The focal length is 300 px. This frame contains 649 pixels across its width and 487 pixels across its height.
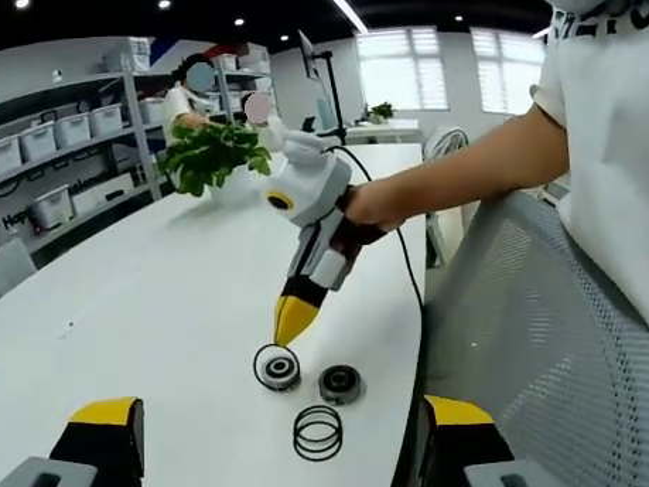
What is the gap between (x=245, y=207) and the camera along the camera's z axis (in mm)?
906

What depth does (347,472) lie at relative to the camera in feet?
0.637

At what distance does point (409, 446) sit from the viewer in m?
0.226

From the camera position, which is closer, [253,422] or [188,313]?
[253,422]

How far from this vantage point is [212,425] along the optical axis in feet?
0.796

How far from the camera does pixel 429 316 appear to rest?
1.238ft

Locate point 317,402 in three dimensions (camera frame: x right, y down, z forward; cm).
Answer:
(-0.4, 15.6, 26.6)

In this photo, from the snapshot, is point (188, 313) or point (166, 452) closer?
point (166, 452)

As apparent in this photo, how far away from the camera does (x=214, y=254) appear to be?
620mm

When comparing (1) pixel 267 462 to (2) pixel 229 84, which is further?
(2) pixel 229 84

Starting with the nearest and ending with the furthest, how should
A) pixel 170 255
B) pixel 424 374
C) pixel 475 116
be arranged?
pixel 424 374
pixel 170 255
pixel 475 116

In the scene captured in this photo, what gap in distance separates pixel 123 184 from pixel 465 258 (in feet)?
9.048

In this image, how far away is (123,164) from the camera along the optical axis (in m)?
2.419

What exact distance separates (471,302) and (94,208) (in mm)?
2524

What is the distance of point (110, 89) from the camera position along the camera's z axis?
2063 mm

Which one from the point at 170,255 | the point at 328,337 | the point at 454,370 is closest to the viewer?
the point at 454,370

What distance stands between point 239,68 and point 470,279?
4.524 metres

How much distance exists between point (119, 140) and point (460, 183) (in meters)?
3.005

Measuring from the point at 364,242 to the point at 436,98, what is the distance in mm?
5748

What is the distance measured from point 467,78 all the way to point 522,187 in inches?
228.81

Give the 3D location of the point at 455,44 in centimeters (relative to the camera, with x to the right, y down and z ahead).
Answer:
(256.6, -375.3, 432.6)

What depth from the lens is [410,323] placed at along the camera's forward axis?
36.0cm

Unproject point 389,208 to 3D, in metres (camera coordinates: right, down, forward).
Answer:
(0.066, -0.035, 0.298)
